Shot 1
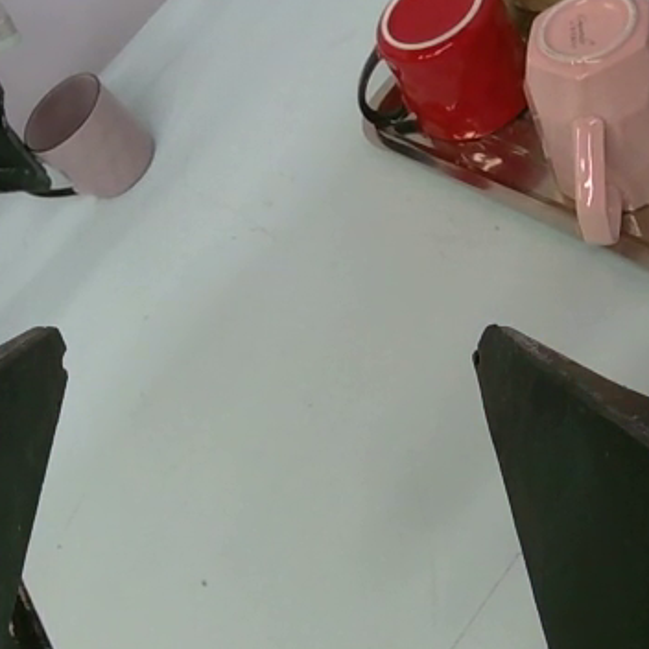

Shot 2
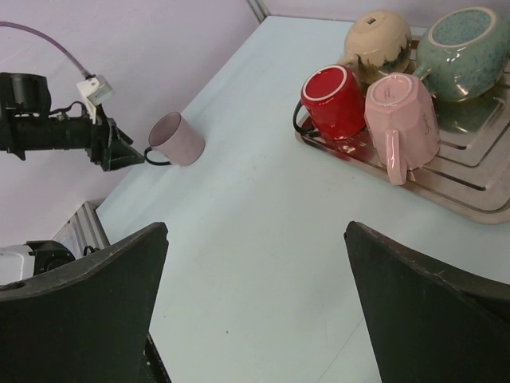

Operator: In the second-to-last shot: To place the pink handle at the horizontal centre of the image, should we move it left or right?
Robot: left
